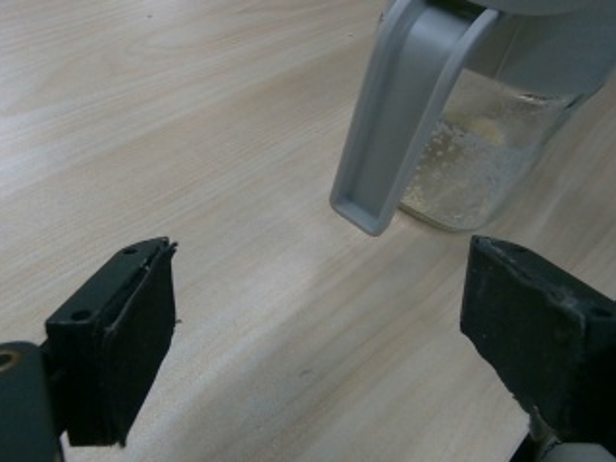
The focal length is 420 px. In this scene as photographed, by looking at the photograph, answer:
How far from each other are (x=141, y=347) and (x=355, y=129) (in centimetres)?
8.4

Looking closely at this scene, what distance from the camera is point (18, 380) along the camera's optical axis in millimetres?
56

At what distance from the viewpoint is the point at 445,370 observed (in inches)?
5.53

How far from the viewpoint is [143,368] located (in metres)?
0.08

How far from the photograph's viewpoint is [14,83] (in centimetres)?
20.1

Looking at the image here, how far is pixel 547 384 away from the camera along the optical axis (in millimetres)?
71

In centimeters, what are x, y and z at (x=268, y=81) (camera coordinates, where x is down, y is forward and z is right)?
(-8.1, 22.7, -2.2)

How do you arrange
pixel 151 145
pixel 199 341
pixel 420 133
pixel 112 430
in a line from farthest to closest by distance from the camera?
pixel 151 145, pixel 199 341, pixel 420 133, pixel 112 430

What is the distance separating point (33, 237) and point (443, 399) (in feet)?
0.51

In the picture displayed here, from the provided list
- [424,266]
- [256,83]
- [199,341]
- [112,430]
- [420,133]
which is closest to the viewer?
[112,430]

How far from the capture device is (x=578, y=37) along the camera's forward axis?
11.0cm

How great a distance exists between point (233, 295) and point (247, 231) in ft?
0.09

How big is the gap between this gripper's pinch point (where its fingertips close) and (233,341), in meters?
0.05

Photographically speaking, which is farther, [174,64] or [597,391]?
[174,64]

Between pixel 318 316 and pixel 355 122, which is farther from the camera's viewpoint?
pixel 318 316

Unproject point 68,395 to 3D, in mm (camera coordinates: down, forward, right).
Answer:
(26, 63, -37)

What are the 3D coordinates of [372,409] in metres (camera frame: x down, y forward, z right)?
(0.055, 0.130, 0.020)

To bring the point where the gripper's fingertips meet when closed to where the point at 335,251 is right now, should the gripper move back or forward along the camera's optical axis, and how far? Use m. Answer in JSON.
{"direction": "forward", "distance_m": 0.050}

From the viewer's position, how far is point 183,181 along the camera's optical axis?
0.18 metres

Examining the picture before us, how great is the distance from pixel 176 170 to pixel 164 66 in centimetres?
8.1

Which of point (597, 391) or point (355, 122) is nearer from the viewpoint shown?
point (597, 391)

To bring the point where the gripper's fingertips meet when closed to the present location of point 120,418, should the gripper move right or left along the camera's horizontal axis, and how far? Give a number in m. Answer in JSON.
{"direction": "left", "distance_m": 0.035}

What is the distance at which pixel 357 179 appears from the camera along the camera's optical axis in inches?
5.41

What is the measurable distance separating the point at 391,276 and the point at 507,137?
0.06 meters

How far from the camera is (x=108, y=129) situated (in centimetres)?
18.9

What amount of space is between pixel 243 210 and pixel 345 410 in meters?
0.09

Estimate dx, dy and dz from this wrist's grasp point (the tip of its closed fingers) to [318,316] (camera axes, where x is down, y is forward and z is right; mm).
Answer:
(22, 32, 0)
